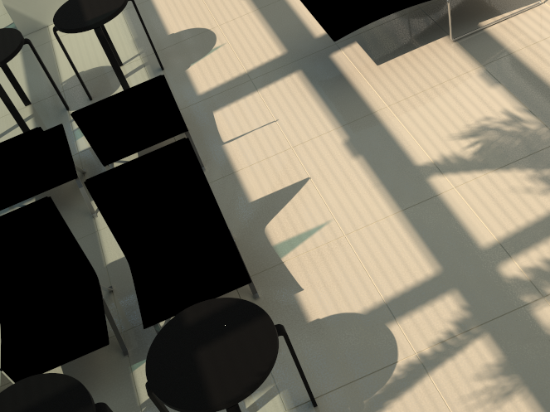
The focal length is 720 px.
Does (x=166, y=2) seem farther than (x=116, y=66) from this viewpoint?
Yes

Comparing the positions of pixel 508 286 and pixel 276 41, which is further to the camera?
pixel 276 41

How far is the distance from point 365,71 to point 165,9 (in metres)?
2.78

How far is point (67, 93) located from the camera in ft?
24.3

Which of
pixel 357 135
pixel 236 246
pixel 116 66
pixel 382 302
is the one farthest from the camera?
pixel 116 66

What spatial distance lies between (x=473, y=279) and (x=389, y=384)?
2.91 ft

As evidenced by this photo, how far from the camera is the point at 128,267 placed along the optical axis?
17.4 feet

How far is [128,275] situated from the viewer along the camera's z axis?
17.2ft

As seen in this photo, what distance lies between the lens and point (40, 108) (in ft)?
24.1

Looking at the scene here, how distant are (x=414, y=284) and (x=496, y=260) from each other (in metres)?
0.53

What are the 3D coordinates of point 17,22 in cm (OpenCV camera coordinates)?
(-279, -194, 848)

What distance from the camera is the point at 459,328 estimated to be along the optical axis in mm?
4134

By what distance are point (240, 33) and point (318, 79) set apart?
4.25 ft

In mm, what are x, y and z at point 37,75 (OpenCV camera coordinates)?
(-2409, -1296, 7833)

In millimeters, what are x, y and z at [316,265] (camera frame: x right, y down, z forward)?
(277, 397, 4820)

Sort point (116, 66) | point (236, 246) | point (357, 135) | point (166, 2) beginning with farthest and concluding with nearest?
point (166, 2)
point (116, 66)
point (357, 135)
point (236, 246)

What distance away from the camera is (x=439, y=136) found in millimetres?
5449

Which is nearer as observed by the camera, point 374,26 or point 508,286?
point 508,286

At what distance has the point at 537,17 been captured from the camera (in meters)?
6.21

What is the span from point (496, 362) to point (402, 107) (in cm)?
252

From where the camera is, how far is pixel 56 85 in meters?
7.56

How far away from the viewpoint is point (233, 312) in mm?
3656

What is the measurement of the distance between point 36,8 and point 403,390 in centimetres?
641
